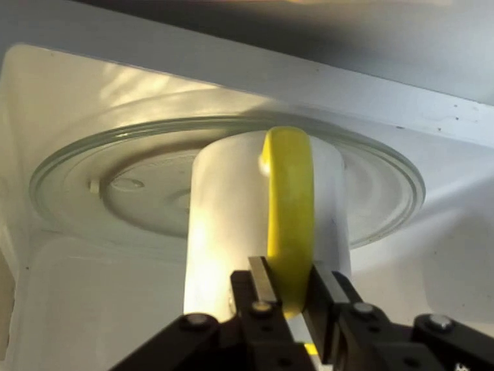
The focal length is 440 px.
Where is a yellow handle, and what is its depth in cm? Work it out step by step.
Location: (287, 147)
Edges: (284, 127), (296, 314)
Size in pixels = √((296 - 284)² + (314 - 127)²) = 187 px
Physical size ≈ 7.1 cm
Depth = focal length · physical size / size in pixels = 440 · 7.1 / 187 = 16.7 cm
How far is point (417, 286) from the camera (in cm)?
34.2
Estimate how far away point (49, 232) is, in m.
0.396
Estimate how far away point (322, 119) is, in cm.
22.4
